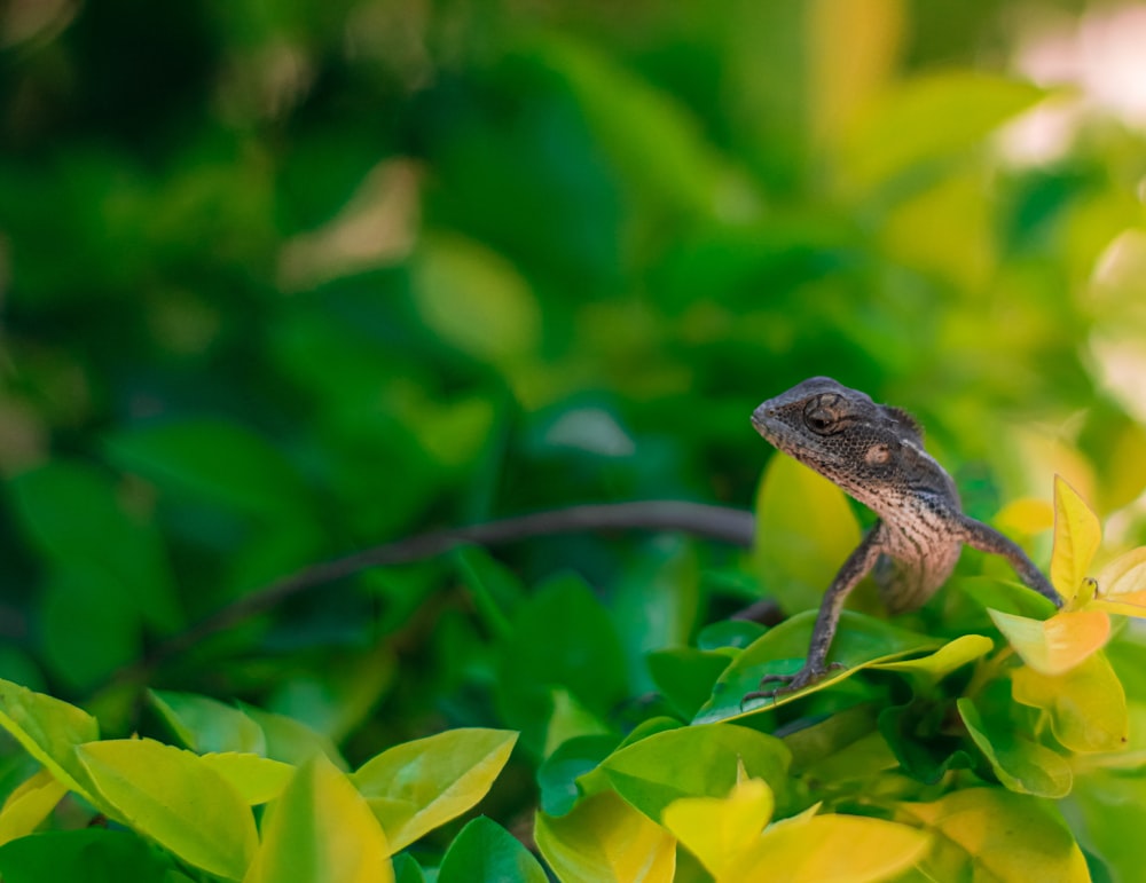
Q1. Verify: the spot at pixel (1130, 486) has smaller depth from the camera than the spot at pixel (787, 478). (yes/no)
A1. No

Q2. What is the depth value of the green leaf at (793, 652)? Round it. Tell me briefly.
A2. Its depth is about 21 cm.

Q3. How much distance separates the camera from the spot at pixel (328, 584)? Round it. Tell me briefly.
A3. Maybe 29 cm.

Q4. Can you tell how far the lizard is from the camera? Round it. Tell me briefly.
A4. It's roughly 24 cm from the lens.

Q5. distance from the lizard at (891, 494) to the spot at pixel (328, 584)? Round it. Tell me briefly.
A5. It comes to 11 cm.

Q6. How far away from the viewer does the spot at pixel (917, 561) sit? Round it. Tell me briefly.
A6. Maybe 23 cm.

